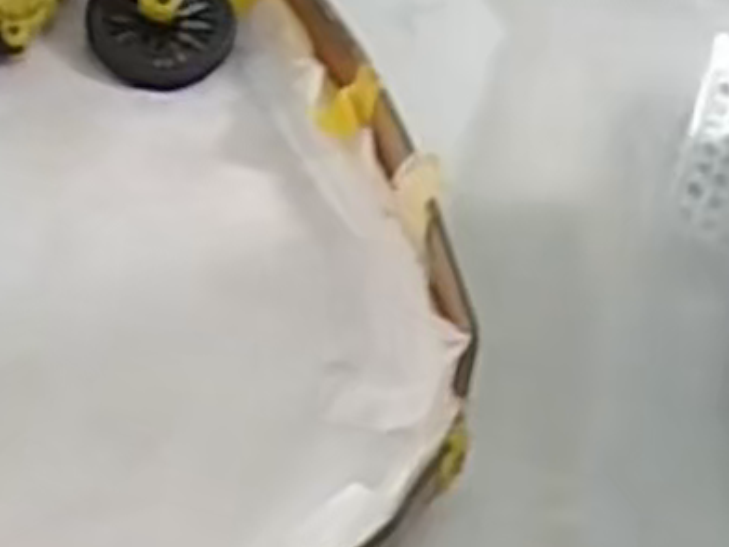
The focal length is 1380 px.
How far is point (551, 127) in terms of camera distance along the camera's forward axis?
0.361 metres

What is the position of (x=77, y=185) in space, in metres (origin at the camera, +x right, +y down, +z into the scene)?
(-0.070, -0.022, 0.333)

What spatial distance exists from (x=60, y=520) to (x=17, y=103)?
12.8 cm

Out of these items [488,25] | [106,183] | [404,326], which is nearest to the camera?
[404,326]

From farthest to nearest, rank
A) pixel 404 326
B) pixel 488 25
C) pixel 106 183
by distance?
pixel 488 25 → pixel 106 183 → pixel 404 326

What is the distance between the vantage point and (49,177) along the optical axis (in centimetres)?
33.4

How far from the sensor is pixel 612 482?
0.272 meters

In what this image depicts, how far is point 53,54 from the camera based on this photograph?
14.13 inches

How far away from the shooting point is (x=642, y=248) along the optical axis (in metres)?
0.311

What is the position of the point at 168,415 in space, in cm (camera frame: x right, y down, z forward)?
(-4.1, 3.0, 28.7)

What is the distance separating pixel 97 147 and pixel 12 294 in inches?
2.11

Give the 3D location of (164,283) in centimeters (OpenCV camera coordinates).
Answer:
(-4.6, 0.2, 31.3)

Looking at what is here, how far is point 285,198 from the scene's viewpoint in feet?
1.093

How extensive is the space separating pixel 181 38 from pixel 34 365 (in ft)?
0.360

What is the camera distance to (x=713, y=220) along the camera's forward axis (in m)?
0.326

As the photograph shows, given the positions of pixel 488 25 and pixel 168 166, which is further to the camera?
pixel 488 25

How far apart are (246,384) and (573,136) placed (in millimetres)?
117

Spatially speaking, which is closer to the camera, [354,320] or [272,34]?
[354,320]

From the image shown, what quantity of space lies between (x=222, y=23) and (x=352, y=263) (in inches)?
3.36

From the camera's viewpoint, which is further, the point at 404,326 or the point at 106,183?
the point at 106,183

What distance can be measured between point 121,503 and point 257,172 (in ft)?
0.329

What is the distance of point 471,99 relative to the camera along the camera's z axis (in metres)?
0.369

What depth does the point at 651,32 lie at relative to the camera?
382 mm
